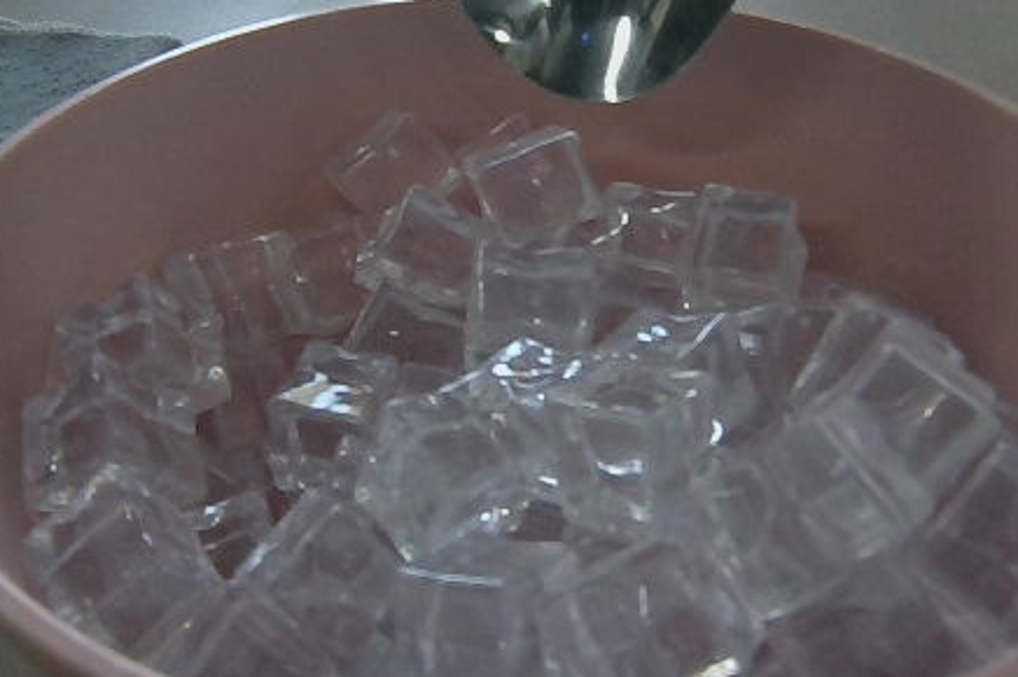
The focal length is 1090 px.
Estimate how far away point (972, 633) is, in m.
0.137
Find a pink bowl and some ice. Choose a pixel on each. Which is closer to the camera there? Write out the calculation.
Pink bowl: pixel (939, 199), depth: about 22.3 cm
Ice: pixel (535, 187), depth: about 24.7 cm
Comparison: 22.3 < 24.7
Closer to the camera: pink bowl
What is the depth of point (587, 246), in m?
0.240
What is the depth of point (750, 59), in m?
0.244
